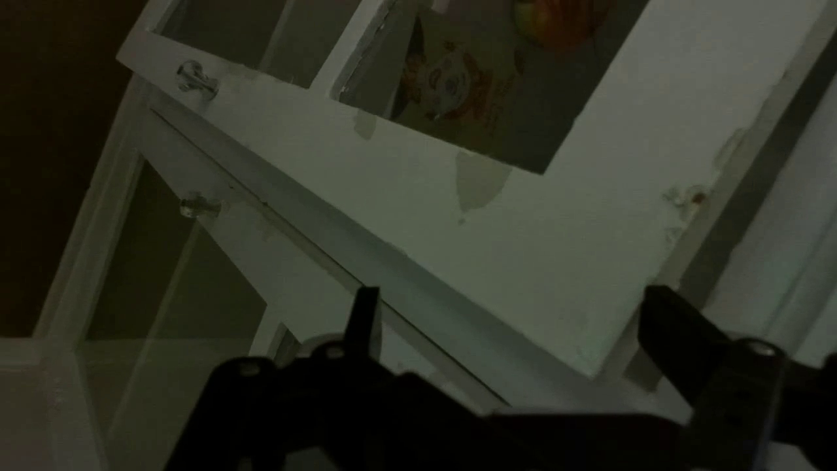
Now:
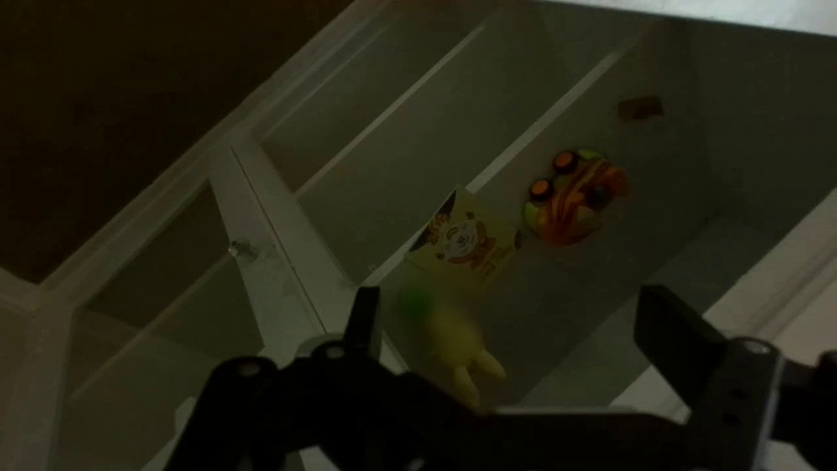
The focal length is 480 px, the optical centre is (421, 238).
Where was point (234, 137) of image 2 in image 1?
[147, 94]
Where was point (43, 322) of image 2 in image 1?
[52, 370]
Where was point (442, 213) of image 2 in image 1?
[412, 54]
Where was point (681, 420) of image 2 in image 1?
on the gripper
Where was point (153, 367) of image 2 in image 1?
[172, 373]
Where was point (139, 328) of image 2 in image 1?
[142, 338]
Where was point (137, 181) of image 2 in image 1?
[72, 189]
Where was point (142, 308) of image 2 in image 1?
[137, 317]
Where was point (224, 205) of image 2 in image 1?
[165, 170]
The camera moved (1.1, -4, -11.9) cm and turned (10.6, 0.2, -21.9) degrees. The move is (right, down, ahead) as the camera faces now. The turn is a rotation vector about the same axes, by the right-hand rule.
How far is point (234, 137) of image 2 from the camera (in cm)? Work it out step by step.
In image 1: (147, 94)
Lens distortion: small
Without the rotation = (147, 94) rotated by (-10.6, -0.2, 21.9) degrees = (213, 99)
Shift in y = 99 - 137 = -38 px
Pixels from centre = 99 - 238 = -139 px
Depth = (focal length * move down - pixels from centre * move ahead) / shift = (480 * (-4) - (-139) * (-11.9)) / (-38) = (-1920 - 1654.1) / (-38) = -3574.1 / (-38) = 94.1 cm
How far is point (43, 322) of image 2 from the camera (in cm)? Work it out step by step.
In image 1: (52, 370)
Lens distortion: small
Without the rotation = (52, 370) rotated by (-10.6, -0.2, 21.9) degrees = (-7, 310)
Shift in x = -7 - 43 = -50 px
Pixels from centre = -7 - 421 = -428 px
Depth = (focal length * move right - pixels from centre * move ahead) / shift = (480 * 1.1 - (-428) * (-11.9)) / (-50) = (528 - 5093.2) / (-50) = -4565.2 / (-50) = 91.3 cm
